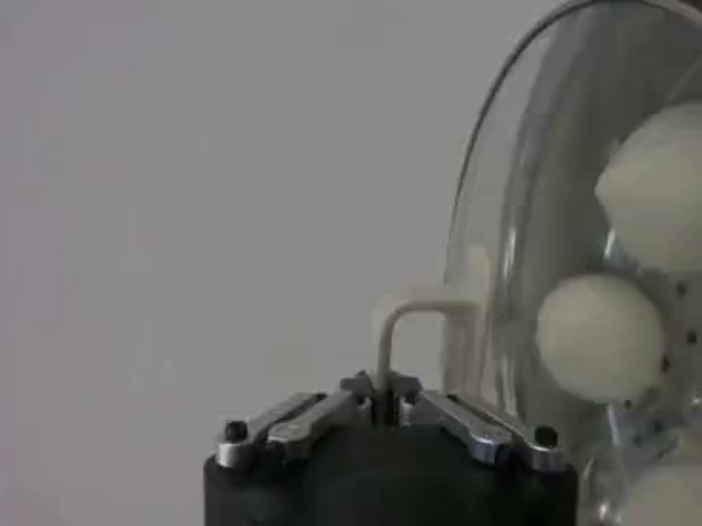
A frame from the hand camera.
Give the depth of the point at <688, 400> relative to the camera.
approximately 23.4 cm
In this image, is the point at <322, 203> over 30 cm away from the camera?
yes
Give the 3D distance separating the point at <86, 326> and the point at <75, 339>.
approximately 2.0 cm
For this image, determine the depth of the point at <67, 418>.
approximately 54.1 cm
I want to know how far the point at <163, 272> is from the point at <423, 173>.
approximately 30.1 cm
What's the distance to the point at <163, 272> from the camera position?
approximately 51.5 cm
